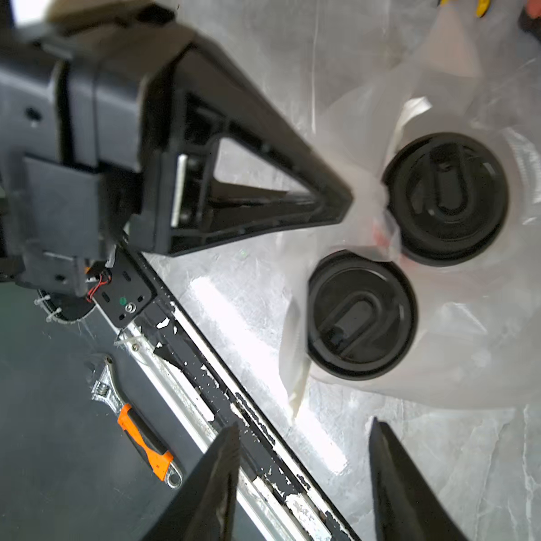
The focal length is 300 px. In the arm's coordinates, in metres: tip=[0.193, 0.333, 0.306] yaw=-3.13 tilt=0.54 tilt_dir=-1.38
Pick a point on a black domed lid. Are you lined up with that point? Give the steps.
Black domed lid: at (361, 323)
Where the gripper would land: (317, 360)
Gap right in the image ≈ 0.030 m
Gap up in the image ≈ 0.024 m
Image right, in the arm's axes = (cos(yaw), sin(yaw)) = (cos(-3.13), sin(-3.13)) = (-1.000, -0.012)
Image up, in the arm's axes = (-sin(yaw), cos(yaw)) = (0.012, -1.000)
Move = gap right × image right + gap up × image up = 0.030 × (-1.000, -0.012) + 0.024 × (0.012, -1.000) = (-0.030, -0.024) m
New position = tip + move = (0.193, 0.333) + (-0.030, -0.024) = (0.163, 0.309) m
Distance to move = √((-0.030)² + (-0.024)²) = 0.038 m
Lined up (within 0.02 m)? 0.038 ≥ 0.02, so no
